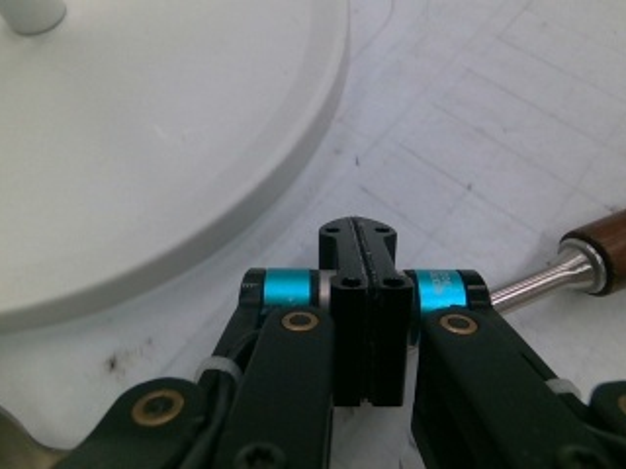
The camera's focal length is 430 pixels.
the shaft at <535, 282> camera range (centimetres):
10.6
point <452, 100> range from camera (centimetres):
13.7
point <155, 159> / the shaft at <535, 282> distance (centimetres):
10.6
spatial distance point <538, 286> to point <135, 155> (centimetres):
11.3
